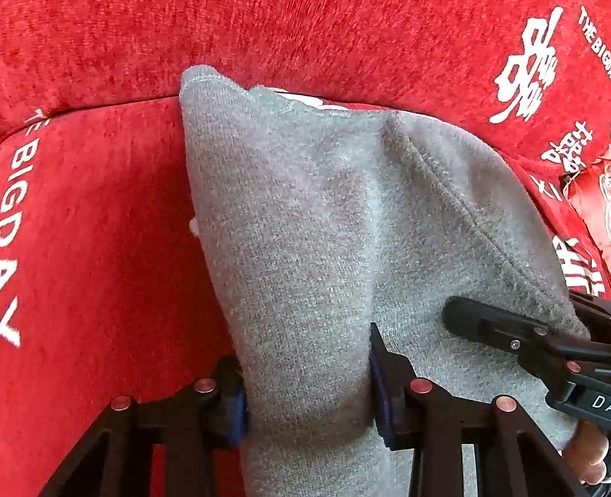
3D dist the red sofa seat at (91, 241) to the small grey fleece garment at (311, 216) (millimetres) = 154
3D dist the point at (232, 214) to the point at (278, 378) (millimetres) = 62
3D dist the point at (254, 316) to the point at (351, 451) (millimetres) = 59
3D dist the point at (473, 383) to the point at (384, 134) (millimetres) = 163
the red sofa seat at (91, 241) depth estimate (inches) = 6.2
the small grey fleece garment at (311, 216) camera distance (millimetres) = 119
